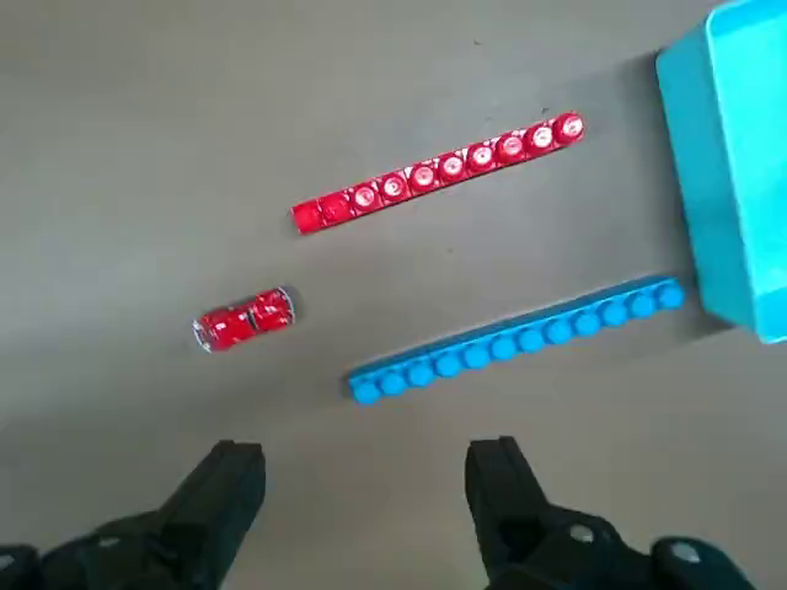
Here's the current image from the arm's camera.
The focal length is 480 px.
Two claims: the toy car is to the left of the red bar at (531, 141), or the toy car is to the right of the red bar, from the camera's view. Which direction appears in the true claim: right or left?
left
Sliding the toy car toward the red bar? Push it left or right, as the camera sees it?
right
